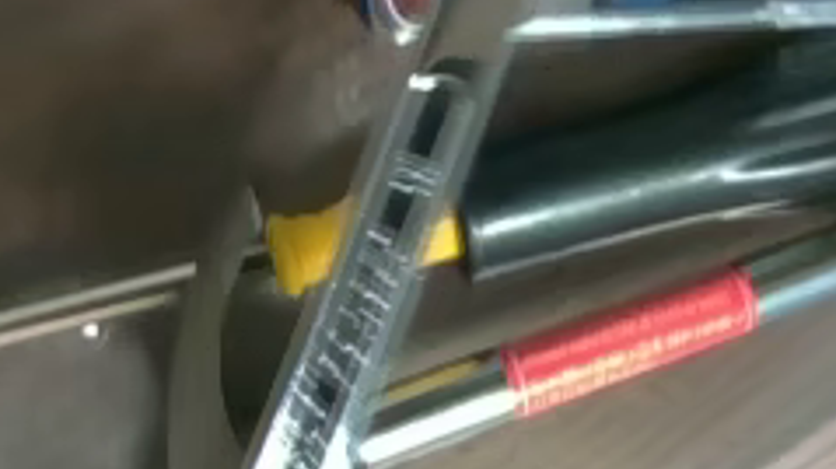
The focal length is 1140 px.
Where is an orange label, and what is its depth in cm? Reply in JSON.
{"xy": [634, 341], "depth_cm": 15.1}
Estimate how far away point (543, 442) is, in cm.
16.7
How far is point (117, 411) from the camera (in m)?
0.153
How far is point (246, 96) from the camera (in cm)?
15.1
